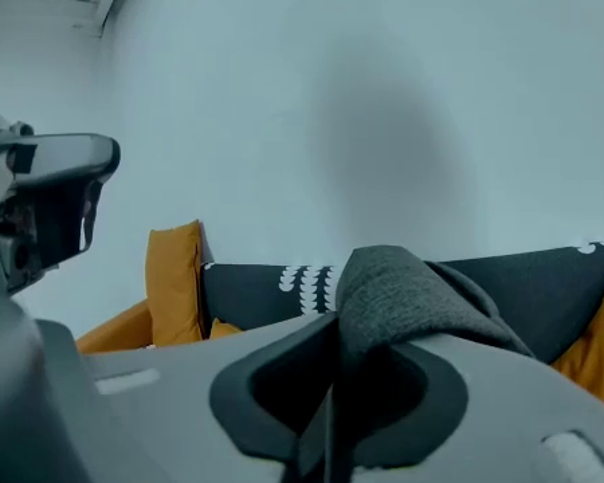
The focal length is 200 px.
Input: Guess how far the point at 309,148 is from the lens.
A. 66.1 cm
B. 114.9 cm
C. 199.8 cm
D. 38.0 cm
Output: D. 38.0 cm
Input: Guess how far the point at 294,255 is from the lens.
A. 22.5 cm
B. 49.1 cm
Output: B. 49.1 cm
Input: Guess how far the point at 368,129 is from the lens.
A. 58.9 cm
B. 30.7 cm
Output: B. 30.7 cm
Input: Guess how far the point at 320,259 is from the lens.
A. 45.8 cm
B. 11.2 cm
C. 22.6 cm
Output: A. 45.8 cm
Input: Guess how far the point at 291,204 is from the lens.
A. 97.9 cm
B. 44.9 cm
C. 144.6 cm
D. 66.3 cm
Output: B. 44.9 cm
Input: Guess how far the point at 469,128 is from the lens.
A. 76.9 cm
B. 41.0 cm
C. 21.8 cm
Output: C. 21.8 cm
